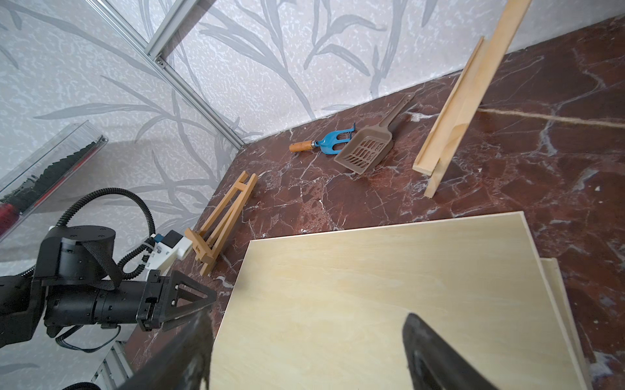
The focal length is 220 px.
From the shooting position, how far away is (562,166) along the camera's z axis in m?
0.257

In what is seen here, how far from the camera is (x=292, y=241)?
1.384 feet

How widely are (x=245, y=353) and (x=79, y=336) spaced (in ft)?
1.825

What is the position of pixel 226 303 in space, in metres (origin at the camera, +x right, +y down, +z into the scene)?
(-0.166, 0.210, 0.461)

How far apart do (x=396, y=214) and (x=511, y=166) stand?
15.3 cm

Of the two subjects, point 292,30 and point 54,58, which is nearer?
point 292,30

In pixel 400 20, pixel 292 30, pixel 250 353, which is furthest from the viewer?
pixel 292 30

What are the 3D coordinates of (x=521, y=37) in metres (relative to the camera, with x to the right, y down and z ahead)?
(0.379, -0.260, 0.383)

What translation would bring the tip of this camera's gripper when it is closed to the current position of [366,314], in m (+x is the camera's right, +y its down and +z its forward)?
(0.077, 0.090, 0.184)

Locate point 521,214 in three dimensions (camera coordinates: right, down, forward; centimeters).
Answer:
(24.0, 1.8, 24.3)

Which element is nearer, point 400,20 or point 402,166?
point 402,166

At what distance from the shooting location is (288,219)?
48.6cm

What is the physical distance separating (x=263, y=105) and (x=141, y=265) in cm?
55.9

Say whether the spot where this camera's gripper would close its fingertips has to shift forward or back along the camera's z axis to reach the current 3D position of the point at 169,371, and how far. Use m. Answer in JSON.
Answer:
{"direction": "back", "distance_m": 0.030}

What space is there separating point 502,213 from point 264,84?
64.2cm

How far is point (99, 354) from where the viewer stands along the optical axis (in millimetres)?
606

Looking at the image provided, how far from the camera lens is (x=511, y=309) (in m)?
0.209

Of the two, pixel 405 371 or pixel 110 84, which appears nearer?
pixel 405 371

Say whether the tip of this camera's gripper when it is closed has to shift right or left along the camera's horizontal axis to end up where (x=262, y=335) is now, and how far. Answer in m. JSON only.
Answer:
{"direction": "left", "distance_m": 0.069}

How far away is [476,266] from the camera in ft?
0.795

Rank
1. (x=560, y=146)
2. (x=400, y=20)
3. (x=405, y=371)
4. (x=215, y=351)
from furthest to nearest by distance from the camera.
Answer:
(x=400, y=20), (x=215, y=351), (x=560, y=146), (x=405, y=371)

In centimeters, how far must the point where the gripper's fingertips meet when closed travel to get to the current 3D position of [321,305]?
25.1

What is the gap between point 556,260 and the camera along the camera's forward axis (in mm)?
220

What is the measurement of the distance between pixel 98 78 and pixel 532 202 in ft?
3.230

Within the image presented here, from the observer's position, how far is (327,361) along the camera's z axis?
277 millimetres

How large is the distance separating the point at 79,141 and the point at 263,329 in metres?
0.617

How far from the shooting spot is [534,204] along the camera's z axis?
0.253m
